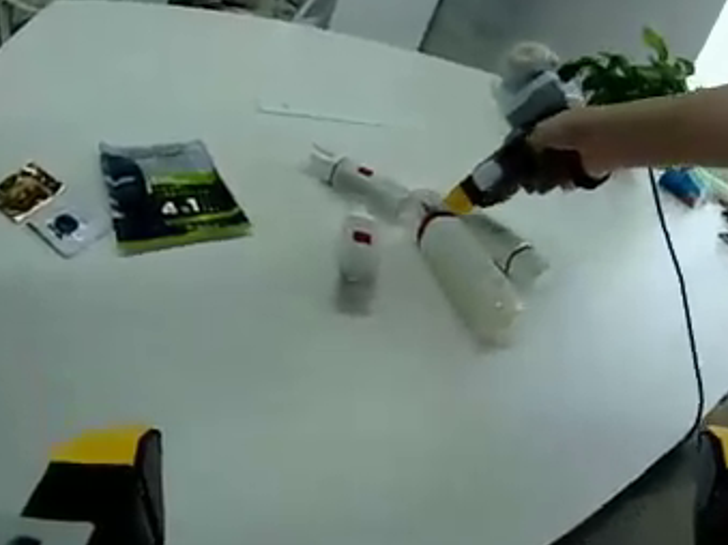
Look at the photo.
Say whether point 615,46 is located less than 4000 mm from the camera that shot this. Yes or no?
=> yes
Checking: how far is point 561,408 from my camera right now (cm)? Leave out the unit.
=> 33.3
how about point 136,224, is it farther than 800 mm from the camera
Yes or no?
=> no
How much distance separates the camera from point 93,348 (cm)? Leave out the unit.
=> 25.2
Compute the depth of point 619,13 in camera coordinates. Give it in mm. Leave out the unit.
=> 2205
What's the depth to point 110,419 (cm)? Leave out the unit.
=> 22.4
